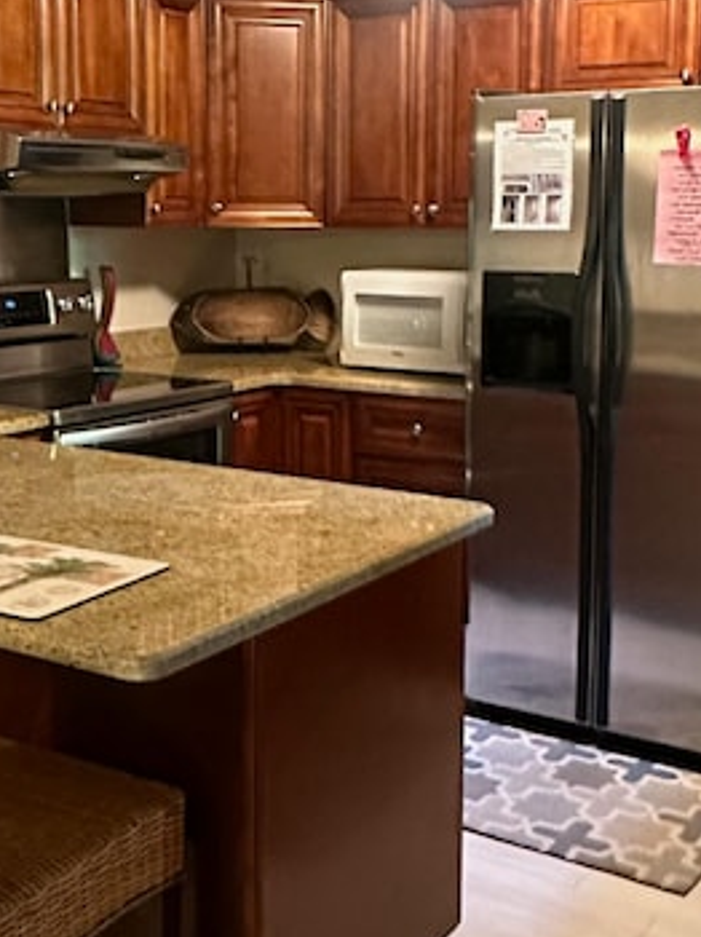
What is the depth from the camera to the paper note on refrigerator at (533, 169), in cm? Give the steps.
Edges: (533, 107), (533, 232)
Physical size across the line of sight ≈ 33.2 cm
Size in the image = 232 − 107 = 125 px
Focal length ≈ 1290 px
Depth = focal length × physical size / size in the image = 1290 × 33.2 / 125 = 342.6 cm
